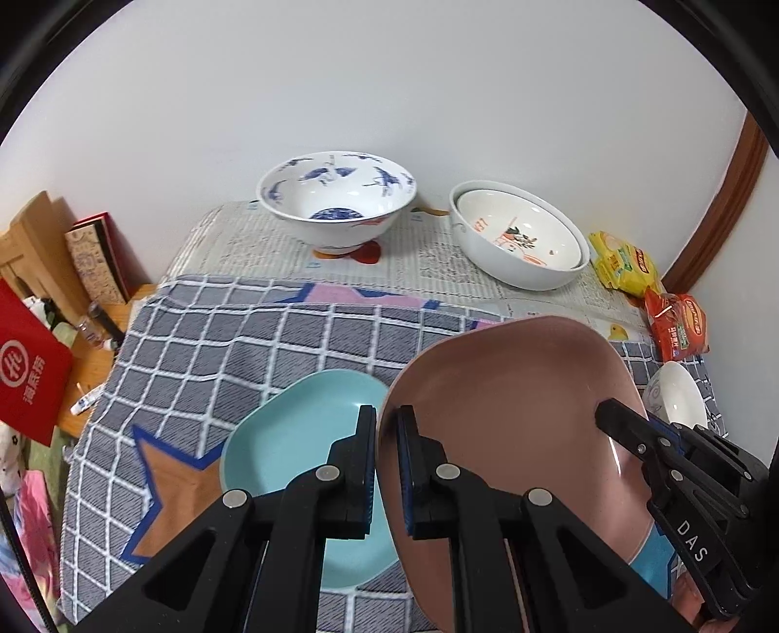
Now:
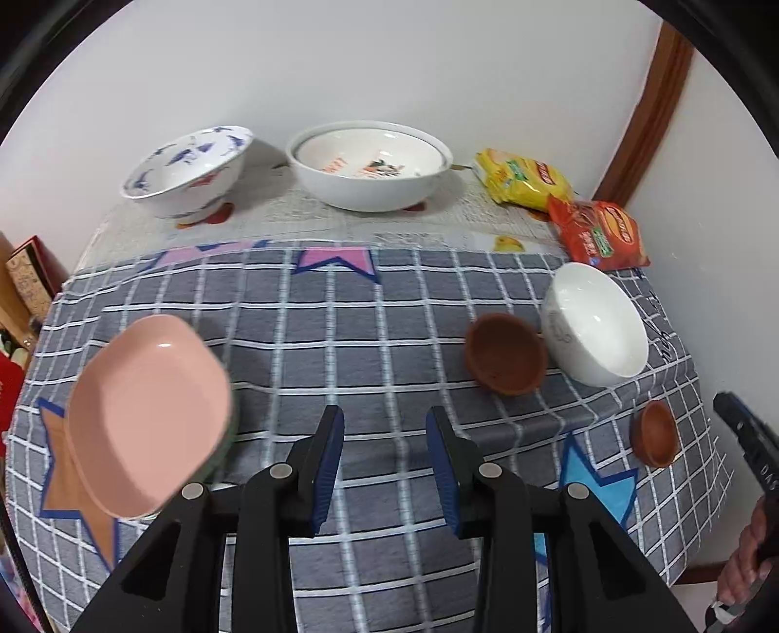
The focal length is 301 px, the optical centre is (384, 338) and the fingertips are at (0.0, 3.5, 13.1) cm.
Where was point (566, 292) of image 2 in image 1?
[667, 388]
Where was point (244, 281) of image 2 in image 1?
[421, 343]
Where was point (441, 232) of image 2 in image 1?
[574, 316]
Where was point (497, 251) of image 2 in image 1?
[612, 339]
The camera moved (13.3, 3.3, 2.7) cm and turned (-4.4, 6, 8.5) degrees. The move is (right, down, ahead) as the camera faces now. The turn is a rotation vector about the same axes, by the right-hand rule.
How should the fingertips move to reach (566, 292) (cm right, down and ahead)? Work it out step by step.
Match in image 1: (667, 388)
Lens distortion: too large to triangulate
Depth by eye ≈ 25.3 cm
Right of the camera ≈ 17.9 cm
Down from the camera ≈ -4.6 cm
Offset = (right, down, depth) - fingertips = (17.9, -4.6, 25.3) - (0.0, 3.5, 13.1) = (17.9, -8.1, 12.2) cm
Between the fingers? no
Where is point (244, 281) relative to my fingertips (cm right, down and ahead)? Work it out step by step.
Match in image 1: (421, 343)
Lens distortion: too large to triangulate
Depth by eye ≈ 25.0 cm
Right of the camera ≈ -12.8 cm
Down from the camera ≈ -5.2 cm
Offset = (right, down, depth) - fingertips = (-12.8, -5.2, 25.0) - (0.0, 3.5, 13.1) = (-12.8, -8.7, 11.9) cm
Between the fingers? no
